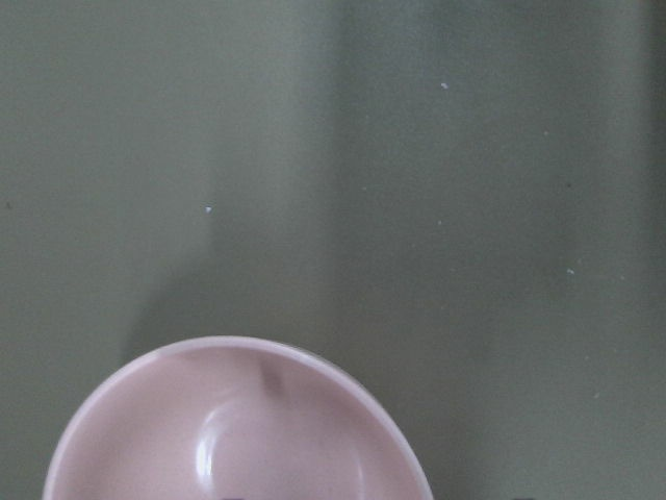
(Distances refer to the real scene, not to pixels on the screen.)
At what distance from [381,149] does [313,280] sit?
0.063 metres

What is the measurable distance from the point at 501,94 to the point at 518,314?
89mm

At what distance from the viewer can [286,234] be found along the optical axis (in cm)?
20.8

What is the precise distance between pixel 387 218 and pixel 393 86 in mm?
55

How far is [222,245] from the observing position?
0.213m

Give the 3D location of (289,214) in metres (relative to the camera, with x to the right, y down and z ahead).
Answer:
(-0.019, -0.015, 0.208)

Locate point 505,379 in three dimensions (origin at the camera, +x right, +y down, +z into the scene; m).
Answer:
(0.070, 0.053, 0.196)

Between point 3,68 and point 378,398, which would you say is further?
point 3,68

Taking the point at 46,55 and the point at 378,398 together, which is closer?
the point at 378,398

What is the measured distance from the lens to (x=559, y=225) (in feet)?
0.632

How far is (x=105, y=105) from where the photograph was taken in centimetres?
22.0

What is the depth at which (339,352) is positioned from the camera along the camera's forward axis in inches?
8.09

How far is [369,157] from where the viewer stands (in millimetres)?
203

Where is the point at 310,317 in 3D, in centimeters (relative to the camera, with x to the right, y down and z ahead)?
(-1.0, 3.0, 20.7)

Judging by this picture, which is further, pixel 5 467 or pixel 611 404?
pixel 5 467

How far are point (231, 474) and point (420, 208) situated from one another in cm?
13.9

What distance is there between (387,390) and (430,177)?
91 mm

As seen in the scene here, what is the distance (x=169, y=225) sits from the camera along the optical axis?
0.709 ft

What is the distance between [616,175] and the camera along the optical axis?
189 millimetres

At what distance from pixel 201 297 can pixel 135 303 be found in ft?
0.103

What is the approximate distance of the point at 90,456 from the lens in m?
0.176
